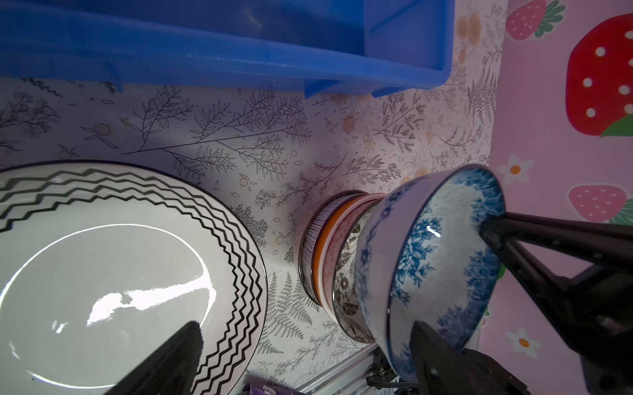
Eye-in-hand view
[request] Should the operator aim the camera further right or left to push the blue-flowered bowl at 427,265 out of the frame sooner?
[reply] left
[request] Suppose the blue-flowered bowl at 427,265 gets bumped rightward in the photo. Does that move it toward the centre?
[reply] no
